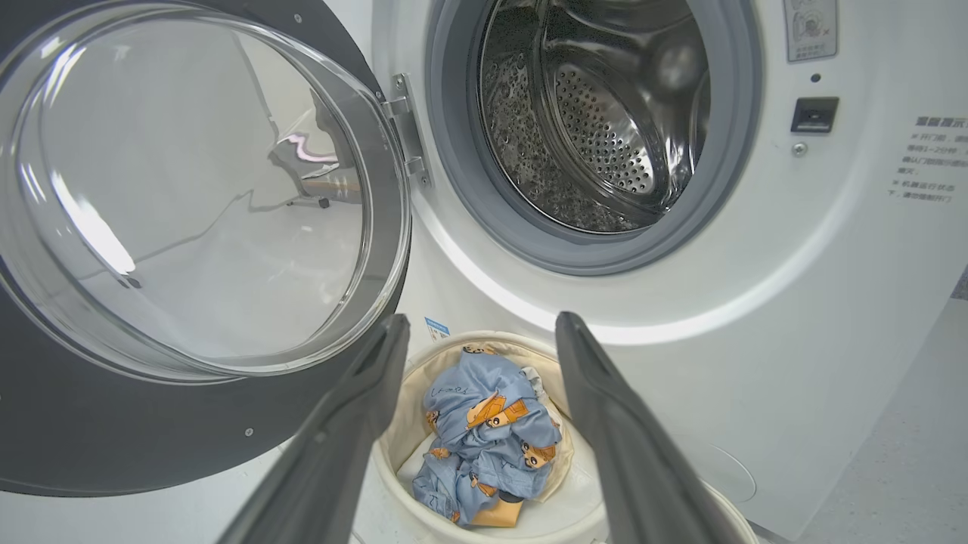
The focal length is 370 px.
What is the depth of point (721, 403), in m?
0.349
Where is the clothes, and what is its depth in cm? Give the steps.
Location: (484, 430)
Edge pixels: (435, 433), (559, 449)
Size in pixels = sqrt((559 - 435)**2 + (449 - 433)**2) = 125 px
Physical size ~ 14.4 cm
Depth = focal length * physical size / size in pixels = 370 * 14.4 / 125 = 42.6 cm
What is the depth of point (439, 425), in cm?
44.7
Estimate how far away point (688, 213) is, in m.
0.300
